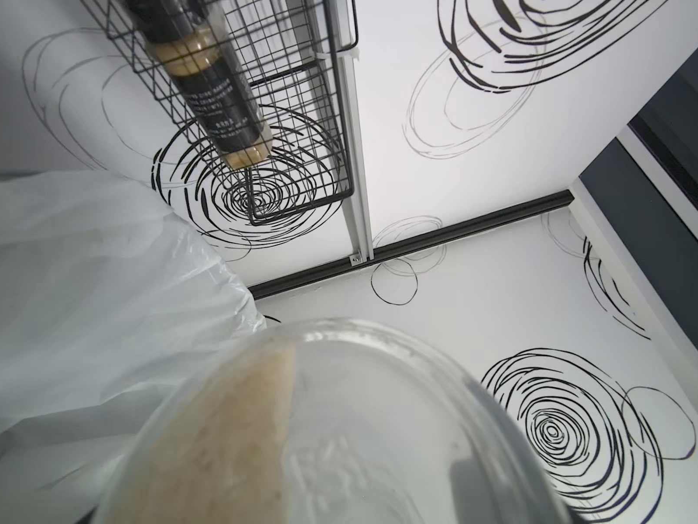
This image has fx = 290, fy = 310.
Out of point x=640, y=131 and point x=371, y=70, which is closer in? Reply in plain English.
That would be point x=371, y=70.
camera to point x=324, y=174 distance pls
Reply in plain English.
Somewhere near 48.8 centimetres.
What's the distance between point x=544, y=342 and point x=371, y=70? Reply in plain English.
That's roughly 64.0 centimetres.
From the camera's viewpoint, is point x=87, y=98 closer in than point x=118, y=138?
Yes
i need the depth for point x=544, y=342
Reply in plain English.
I'd say 67.5 centimetres.
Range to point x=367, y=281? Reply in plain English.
Around 76.9 centimetres.
